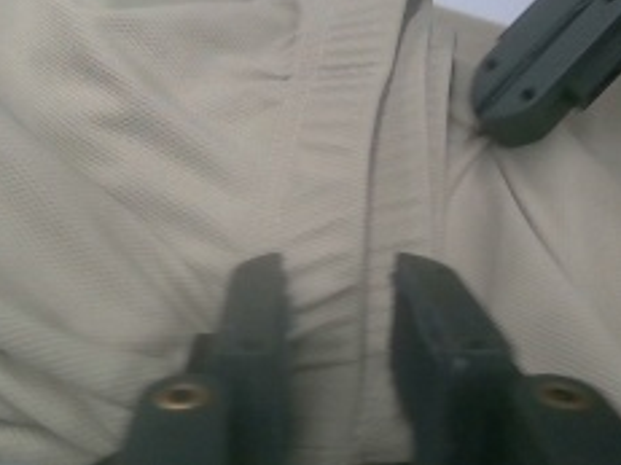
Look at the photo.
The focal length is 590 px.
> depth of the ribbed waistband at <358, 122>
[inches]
4.8 in
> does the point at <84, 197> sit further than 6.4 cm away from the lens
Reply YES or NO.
YES
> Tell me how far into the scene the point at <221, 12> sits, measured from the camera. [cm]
14.5 cm
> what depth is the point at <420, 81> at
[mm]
141 mm
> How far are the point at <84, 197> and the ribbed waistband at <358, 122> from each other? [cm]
5.6 cm
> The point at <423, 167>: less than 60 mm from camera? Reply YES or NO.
NO
